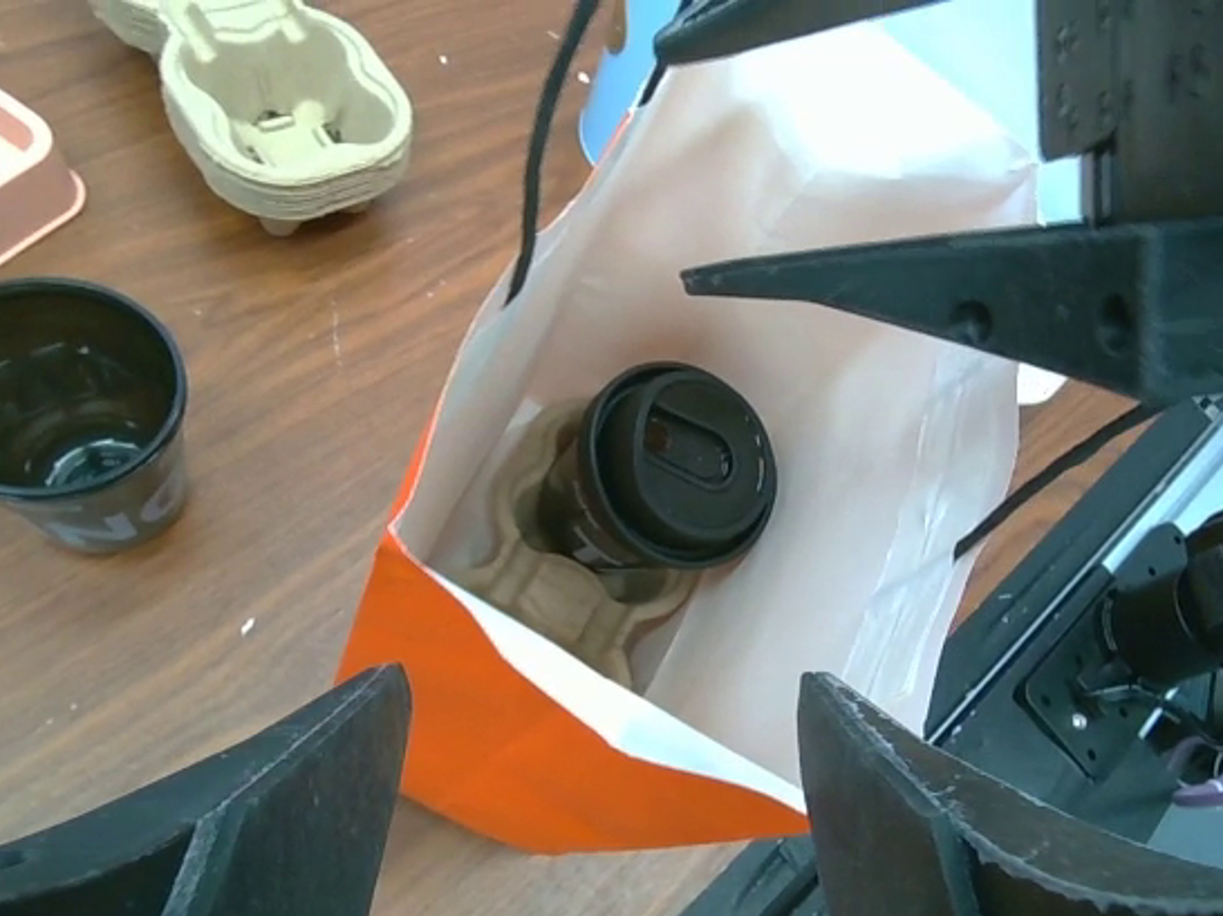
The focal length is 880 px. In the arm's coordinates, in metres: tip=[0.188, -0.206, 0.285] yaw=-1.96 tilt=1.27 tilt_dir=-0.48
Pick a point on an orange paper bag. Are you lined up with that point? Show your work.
Orange paper bag: at (825, 139)
Spot straight below the gripper: (573, 714)
Offset right in the picture ~ 0.081 m
Offset up in the picture ~ 0.197 m
Picture right, in the arm's axes = (cos(yaw), sin(yaw)) = (cos(-1.96), sin(-1.96)) = (-0.379, -0.925)
Picture up, in the arm's axes = (-sin(yaw), cos(yaw)) = (0.925, -0.379)
Move = offset right * picture right + offset up * picture up = 0.081 * (-0.379, -0.925) + 0.197 * (0.925, -0.379) = (0.152, -0.150) m
Target = tip + move = (0.188, -0.206) + (0.152, -0.150) = (0.340, -0.356) m
Length of the move = sqrt(0.152**2 + (-0.150)**2) = 0.214 m
Lined up (within 0.02 m)? 0.214 >= 0.02, so no
